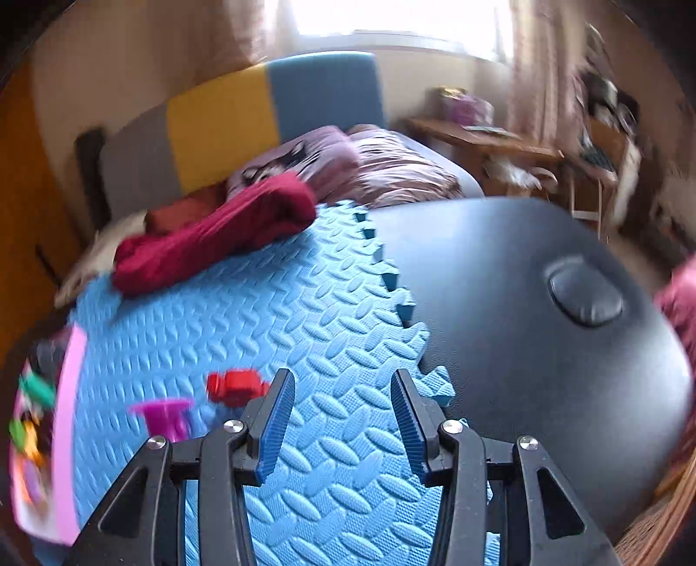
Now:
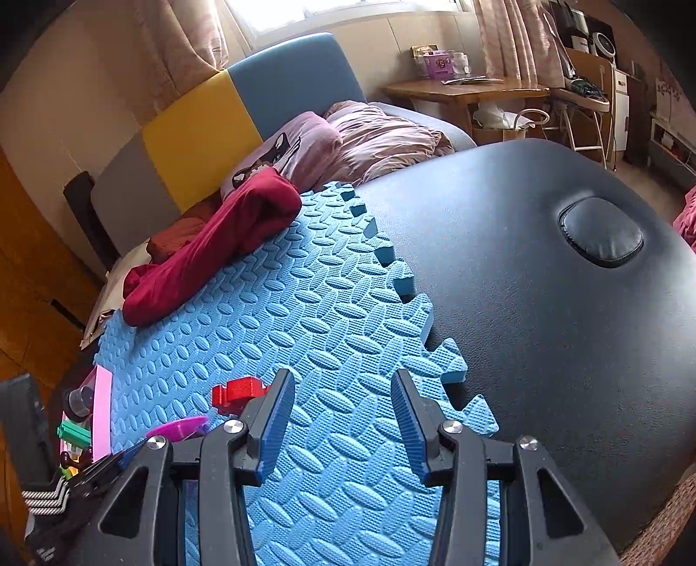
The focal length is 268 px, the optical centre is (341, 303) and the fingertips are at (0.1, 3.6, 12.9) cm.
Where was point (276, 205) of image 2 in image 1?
[295, 210]
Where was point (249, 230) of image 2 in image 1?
[261, 228]
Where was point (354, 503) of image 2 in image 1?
[338, 505]
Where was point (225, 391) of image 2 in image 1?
[222, 381]
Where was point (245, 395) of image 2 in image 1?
[242, 388]
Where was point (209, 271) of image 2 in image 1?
[213, 257]
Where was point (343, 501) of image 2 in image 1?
[328, 502]
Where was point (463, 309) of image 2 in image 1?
[453, 343]
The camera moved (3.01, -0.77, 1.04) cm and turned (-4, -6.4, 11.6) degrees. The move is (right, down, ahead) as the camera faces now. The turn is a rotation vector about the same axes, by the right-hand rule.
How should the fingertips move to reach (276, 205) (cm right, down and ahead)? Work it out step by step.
Match in image 1: (295, 210)
Lens distortion: small
Without the rotation = (295, 210) rotated by (4, 6.4, -11.6) degrees = (305, 199)
Parallax in x = 305 - 276 = 29 px
Pixels from centre = 305 - 341 = -36 px
Depth = (focal length * move right - pixels from centre * move ahead) / parallax = (268 * 3.01 - (-36) * 1.04) / 29 = (806.68 - (-37.44)) / 29 = 844.12 / 29 = 29.1 cm
Right of the camera: about -7.6 cm
Down from the camera: about -11.4 cm
From the fingertips = (right, down, depth) - fingertips = (-7.6, -11.4, 29.1) - (0.1, 3.6, 12.9) = (-7.7, -15.0, 16.2) cm
Is that point where the fingertips would close? no
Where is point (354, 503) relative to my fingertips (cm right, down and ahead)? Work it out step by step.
Match in image 1: (338, 505)
Lens distortion: too large to triangulate
Depth by eye: about 13.0 cm
Right of the camera: about 0.8 cm
Down from the camera: about 12.2 cm
From the fingertips = (right, down, depth) - fingertips = (0.8, 12.2, 13.0) - (0.1, 3.6, 12.9) = (0.7, 8.6, 0.1) cm
Is that point where the fingertips would close? no
